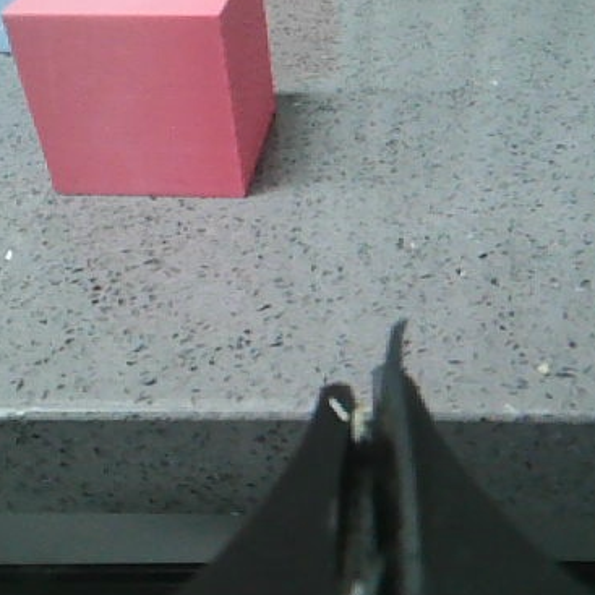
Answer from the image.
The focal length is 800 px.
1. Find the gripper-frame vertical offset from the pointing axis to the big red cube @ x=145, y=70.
Up by 3.2 cm.
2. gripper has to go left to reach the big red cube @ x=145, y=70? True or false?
True.
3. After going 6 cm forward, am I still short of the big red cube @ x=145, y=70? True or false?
True.
